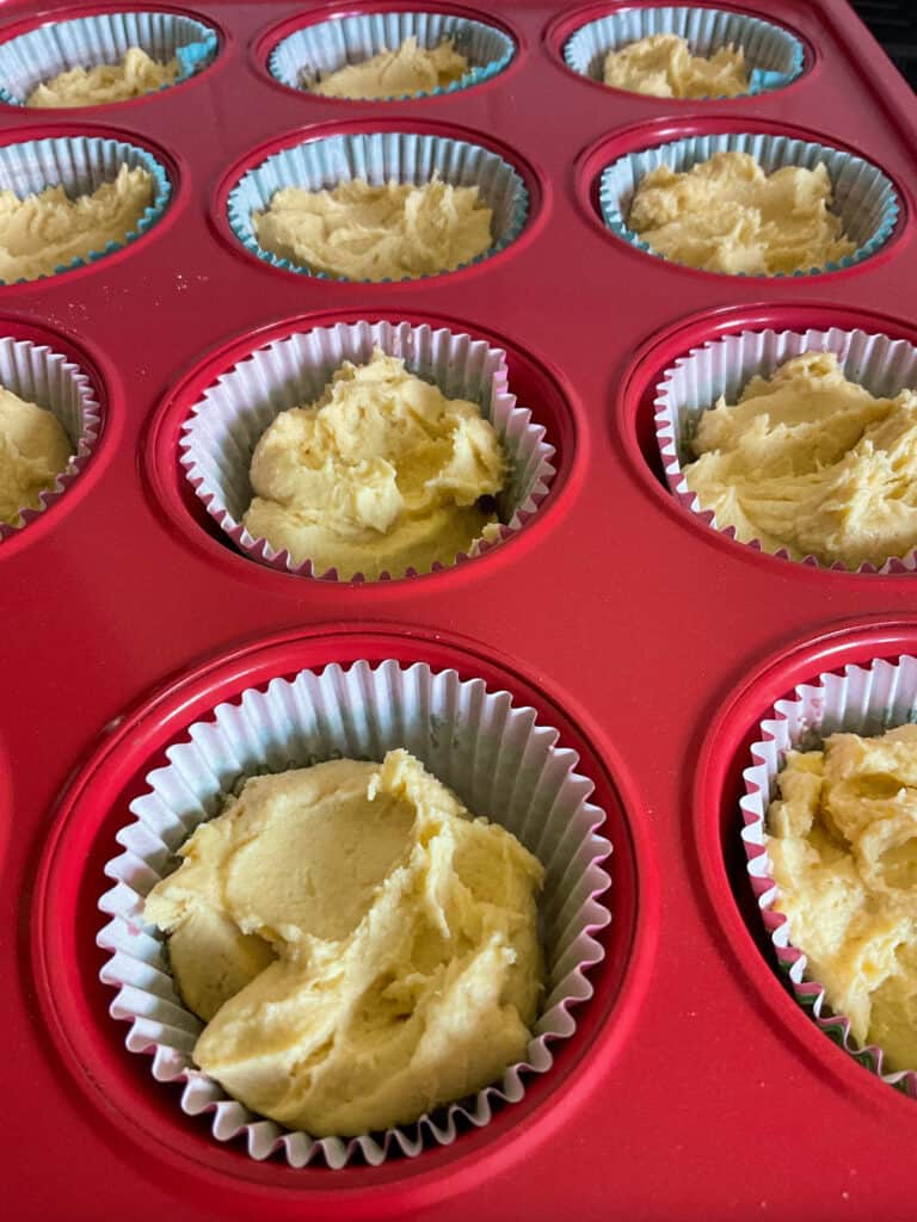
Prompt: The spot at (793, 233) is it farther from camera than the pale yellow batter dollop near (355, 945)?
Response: Yes.

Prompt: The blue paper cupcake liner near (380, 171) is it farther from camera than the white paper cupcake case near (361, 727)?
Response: Yes.

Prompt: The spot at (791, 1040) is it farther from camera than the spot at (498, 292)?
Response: No.

